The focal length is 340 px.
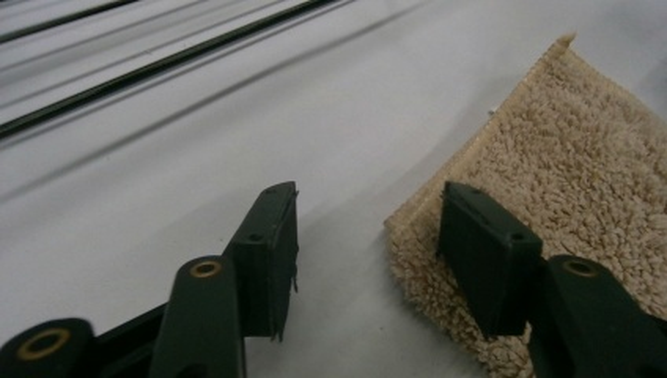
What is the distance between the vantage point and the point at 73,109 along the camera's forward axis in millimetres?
132

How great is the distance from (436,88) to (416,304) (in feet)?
0.328

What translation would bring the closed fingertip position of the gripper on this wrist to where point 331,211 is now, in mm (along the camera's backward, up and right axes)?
(-13, -1, -11)

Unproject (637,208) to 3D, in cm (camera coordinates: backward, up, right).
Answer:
(-10.3, -0.6, 9.2)

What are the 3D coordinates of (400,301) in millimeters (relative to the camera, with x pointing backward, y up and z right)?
(-115, -38, 22)

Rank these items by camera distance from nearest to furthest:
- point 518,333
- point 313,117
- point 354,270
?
point 518,333 → point 354,270 → point 313,117

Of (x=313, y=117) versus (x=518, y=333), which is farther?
(x=313, y=117)

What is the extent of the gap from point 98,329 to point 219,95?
0.094 metres

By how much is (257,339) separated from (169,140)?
8.0 centimetres

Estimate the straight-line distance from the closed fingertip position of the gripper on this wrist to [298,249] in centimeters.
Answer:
2.6

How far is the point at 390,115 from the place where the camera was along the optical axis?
0.150 metres

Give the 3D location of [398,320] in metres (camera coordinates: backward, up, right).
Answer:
(-0.112, -0.043, 0.021)

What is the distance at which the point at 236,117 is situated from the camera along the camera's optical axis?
0.458 ft

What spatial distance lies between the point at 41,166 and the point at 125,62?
0.178ft

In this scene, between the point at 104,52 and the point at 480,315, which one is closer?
the point at 480,315

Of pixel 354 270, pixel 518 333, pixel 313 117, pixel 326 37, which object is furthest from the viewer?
pixel 326 37

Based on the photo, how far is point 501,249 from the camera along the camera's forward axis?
0.224 ft

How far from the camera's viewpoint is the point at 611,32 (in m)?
0.198

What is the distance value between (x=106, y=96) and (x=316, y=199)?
9.5 centimetres

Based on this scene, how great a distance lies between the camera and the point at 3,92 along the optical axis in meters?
0.131

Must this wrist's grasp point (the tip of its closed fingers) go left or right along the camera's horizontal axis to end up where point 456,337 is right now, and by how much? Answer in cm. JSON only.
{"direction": "right", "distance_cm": 2.6}

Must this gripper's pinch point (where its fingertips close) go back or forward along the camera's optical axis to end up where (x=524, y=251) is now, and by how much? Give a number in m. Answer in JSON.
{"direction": "back", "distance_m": 0.048}

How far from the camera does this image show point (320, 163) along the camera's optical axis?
0.441 feet

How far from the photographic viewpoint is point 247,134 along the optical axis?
5.37 inches

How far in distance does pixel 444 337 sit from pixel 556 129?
81 mm

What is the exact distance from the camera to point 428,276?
0.094 m
